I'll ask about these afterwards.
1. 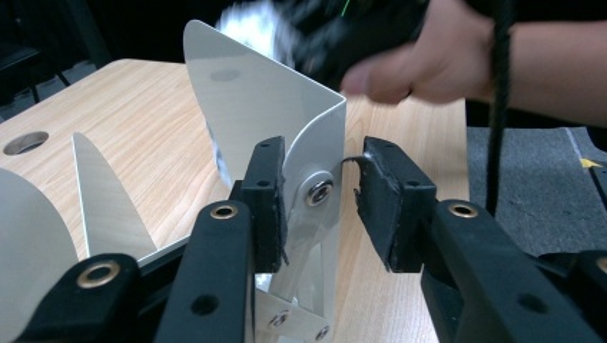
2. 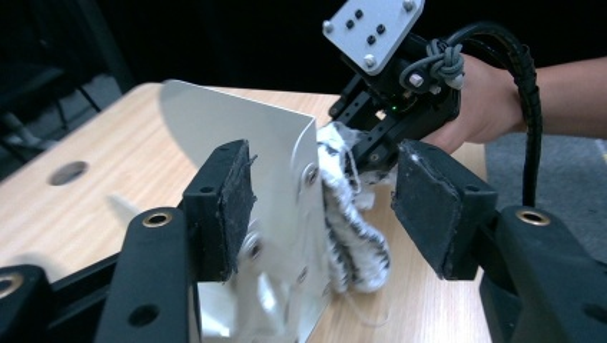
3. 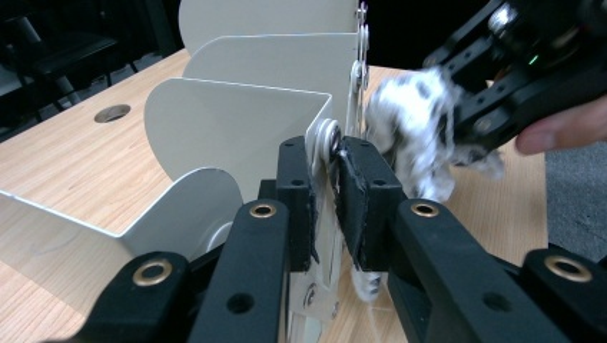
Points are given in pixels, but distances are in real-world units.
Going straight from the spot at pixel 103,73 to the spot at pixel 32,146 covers 75.4 inches.
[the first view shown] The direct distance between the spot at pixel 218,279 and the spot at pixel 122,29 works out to 60.3 inches.
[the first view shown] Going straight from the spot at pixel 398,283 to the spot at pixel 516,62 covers 7.0 inches.
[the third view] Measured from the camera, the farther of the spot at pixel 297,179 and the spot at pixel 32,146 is the spot at pixel 32,146.
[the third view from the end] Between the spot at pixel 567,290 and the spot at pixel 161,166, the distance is 13.7 inches.
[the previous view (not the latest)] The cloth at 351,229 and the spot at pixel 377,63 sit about 3.8 inches from each other.
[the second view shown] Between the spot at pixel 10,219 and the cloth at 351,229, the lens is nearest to the cloth at 351,229.
